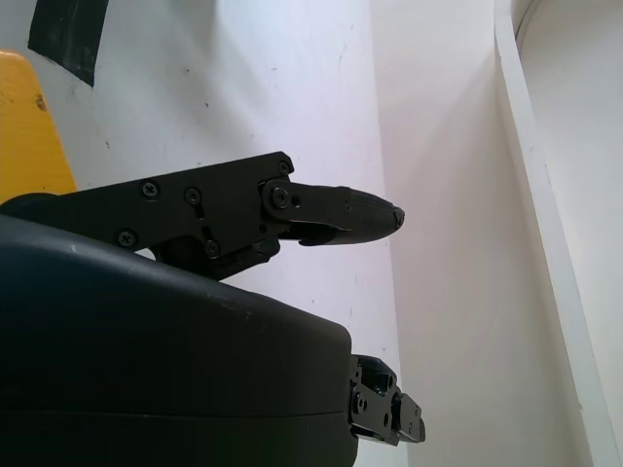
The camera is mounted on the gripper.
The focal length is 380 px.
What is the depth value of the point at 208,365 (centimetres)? 6.5 cm
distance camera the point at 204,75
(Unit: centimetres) 27.3 cm
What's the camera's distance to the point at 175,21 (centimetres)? 25.3 cm
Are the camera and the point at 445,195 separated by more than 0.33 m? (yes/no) yes
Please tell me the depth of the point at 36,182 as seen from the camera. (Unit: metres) 0.111 m
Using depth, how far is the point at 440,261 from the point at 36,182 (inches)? 29.9 in
